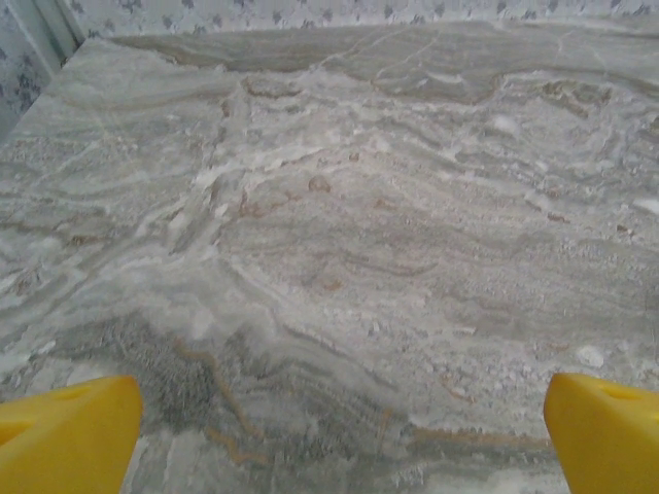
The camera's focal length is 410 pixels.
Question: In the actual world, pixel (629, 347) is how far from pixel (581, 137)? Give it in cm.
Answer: 15 cm

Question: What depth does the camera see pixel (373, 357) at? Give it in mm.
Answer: 180 mm

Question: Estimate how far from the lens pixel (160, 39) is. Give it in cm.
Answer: 39 cm

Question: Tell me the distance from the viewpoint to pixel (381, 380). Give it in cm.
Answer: 17 cm

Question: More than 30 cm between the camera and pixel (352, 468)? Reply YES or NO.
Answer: NO

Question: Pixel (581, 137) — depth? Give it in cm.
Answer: 27 cm

